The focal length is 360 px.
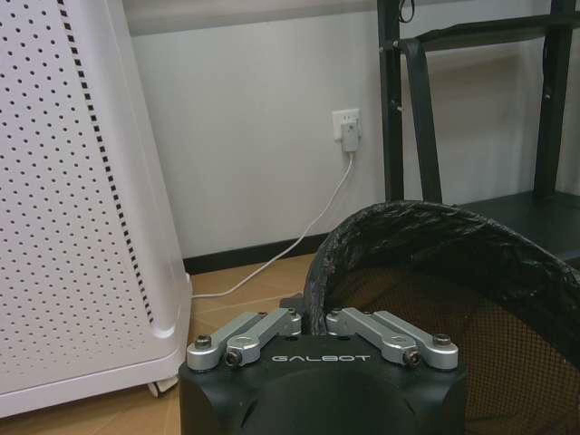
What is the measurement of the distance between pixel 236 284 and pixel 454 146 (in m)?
0.827

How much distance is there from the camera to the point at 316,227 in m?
1.159

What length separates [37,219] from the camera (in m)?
0.499

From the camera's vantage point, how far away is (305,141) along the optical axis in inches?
42.26

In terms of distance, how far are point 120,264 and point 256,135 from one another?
0.615 meters

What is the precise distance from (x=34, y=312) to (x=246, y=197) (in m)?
0.648

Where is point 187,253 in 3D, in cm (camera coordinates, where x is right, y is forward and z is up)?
(-32.4, 111.1, -9.5)

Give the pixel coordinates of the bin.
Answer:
[434, 236]

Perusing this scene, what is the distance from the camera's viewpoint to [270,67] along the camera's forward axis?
0.995m

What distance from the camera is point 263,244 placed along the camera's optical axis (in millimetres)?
1140

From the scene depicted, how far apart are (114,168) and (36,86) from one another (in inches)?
5.29

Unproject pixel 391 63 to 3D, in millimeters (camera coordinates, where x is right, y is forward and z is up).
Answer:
(255, 904, 407)

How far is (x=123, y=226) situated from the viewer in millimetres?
534

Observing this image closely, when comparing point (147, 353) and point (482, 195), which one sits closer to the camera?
point (147, 353)

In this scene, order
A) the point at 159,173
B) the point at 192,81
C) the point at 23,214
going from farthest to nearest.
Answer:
the point at 192,81 > the point at 159,173 > the point at 23,214

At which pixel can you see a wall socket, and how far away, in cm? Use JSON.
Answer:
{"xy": [344, 116], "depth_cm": 106.8}

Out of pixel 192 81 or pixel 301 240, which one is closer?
pixel 192 81

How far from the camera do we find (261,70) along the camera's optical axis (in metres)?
0.993

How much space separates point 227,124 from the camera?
3.347 feet
